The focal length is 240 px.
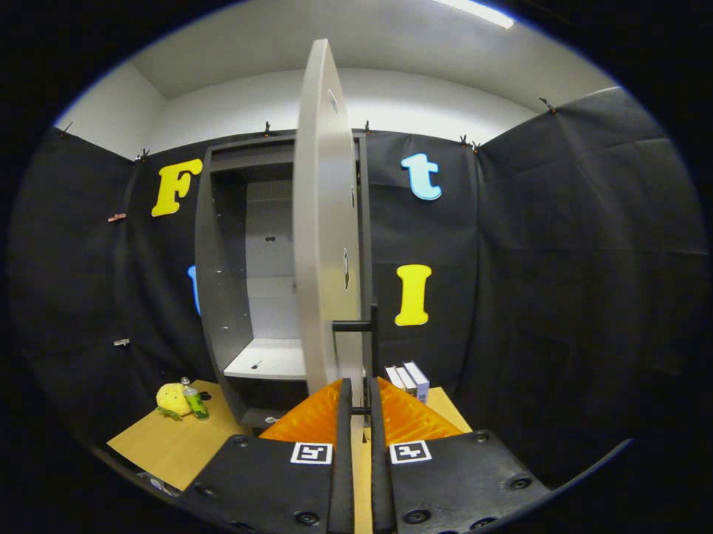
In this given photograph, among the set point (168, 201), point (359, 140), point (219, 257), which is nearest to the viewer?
point (359, 140)

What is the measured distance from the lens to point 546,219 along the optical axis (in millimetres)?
679

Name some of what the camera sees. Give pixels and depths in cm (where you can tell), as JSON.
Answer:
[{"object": "small green bottle", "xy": [197, 403], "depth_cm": 53.8}, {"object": "wooden worktop", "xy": [177, 445]}, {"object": "cabinet door", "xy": [326, 222]}]

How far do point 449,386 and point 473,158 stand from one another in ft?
4.293

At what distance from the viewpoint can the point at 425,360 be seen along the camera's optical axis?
991 mm

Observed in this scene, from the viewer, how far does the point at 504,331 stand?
0.850 meters

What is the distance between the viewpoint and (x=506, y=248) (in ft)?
2.870

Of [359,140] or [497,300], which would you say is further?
[497,300]

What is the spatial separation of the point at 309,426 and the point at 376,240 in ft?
2.967

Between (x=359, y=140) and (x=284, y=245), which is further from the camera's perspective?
(x=284, y=245)

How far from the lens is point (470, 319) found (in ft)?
3.334

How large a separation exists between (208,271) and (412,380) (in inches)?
22.61

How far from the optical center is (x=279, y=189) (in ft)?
2.365

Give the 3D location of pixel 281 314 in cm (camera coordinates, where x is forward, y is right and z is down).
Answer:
(71.9, -23.3, 16.6)

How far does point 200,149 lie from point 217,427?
1.329m

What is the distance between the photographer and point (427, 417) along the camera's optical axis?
0.083 meters

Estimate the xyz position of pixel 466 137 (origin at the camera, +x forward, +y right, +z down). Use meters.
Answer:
(1.025, 0.579, -0.800)

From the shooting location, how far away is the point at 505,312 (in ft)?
2.835
